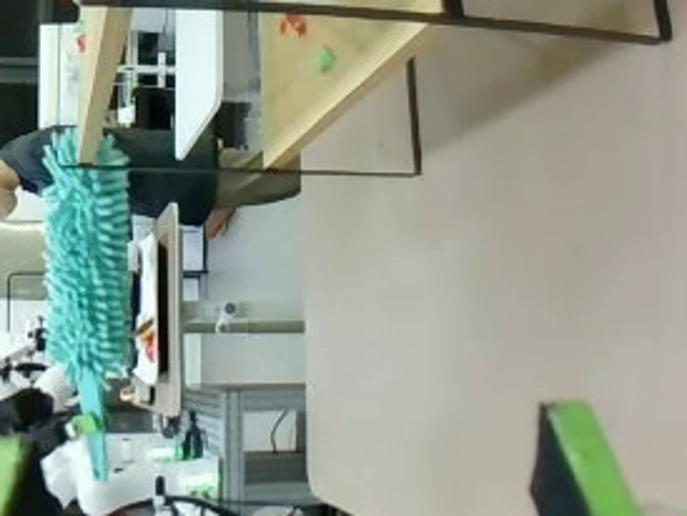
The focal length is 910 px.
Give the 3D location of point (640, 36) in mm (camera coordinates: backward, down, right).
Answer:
(-552, -135, 193)

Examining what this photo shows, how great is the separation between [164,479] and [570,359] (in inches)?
88.27

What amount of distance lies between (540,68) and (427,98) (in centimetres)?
25.6

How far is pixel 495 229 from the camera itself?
2.629ft

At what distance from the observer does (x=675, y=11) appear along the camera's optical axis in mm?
538

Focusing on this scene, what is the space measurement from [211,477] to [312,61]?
218.8 cm

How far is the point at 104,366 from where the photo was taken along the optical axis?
912 mm

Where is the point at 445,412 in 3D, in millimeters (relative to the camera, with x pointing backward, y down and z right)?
(-905, 153, 104)

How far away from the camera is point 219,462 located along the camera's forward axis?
273.3 cm

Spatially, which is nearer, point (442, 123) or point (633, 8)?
point (633, 8)

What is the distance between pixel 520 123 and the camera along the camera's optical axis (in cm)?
75.2

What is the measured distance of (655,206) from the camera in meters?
0.57

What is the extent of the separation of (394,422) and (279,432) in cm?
235.4

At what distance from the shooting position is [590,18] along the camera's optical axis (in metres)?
0.63

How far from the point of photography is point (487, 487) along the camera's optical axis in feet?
2.64

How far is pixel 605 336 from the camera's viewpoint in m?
0.63

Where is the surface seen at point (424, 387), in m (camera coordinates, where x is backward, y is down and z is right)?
(-0.956, 0.135, 0.088)

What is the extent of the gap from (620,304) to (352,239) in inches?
23.89

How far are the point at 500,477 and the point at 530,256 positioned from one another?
19.8 centimetres
